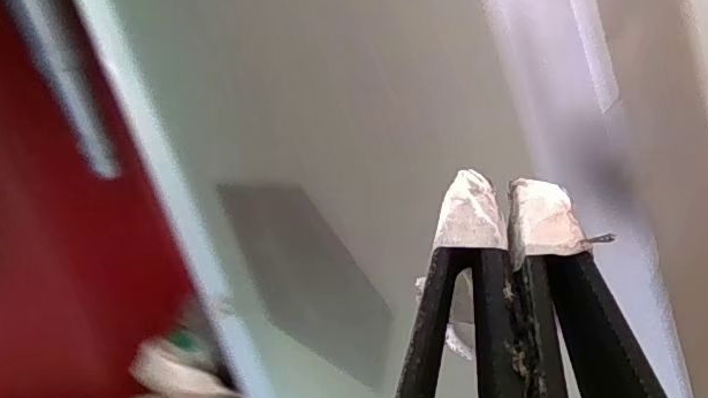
Give the depth of point (332, 391) relative to the camera. Answer in millimetres. -> approx. 592 mm
Estimate how far point (234, 297) lies from point (103, 111) in the physical scene. Answer in millimetres. -> approx. 201 mm
If I'm looking through this camera, how far away is point (108, 31), in millimetres? -> approx. 609 mm
I'd like to know which is nearer the camera: point (234, 297) or point (135, 319). -> point (234, 297)
Estimate the camera's range to point (134, 205). Answer in millimetres. -> approx. 784 mm
